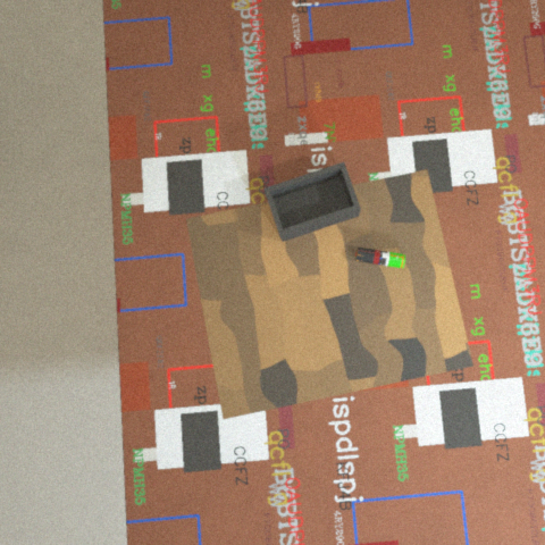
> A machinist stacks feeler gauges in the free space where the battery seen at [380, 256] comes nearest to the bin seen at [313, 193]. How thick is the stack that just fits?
approximately 4.5 cm
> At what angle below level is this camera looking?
approximately 82°
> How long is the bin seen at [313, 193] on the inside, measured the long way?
approximately 10.5 cm
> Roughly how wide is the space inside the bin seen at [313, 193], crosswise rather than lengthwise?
approximately 5.7 cm
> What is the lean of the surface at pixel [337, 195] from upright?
approximately 90°
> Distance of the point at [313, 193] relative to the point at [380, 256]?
approximately 13.7 cm
